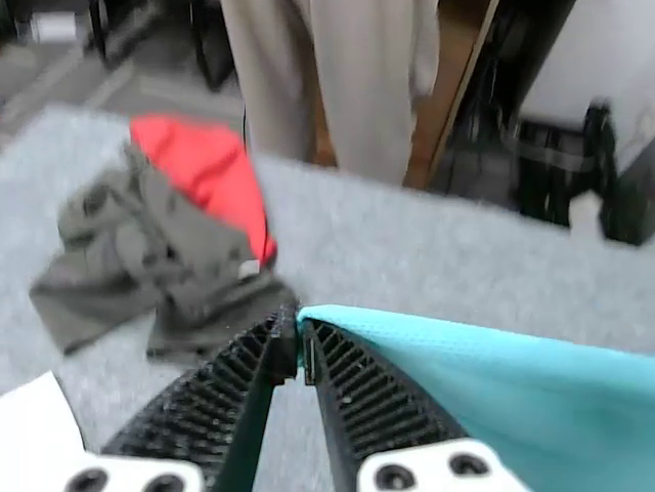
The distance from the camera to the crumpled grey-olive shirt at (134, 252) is 420mm.
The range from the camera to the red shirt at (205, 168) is 521mm.
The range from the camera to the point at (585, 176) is 1311mm.
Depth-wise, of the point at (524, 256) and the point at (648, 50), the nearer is the point at (524, 256).
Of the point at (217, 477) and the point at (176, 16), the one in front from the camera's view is the point at (217, 477).
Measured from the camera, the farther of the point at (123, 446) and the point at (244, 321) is the point at (244, 321).
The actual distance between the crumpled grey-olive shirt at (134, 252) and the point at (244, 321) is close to 117mm.
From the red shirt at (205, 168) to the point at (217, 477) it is 474mm.
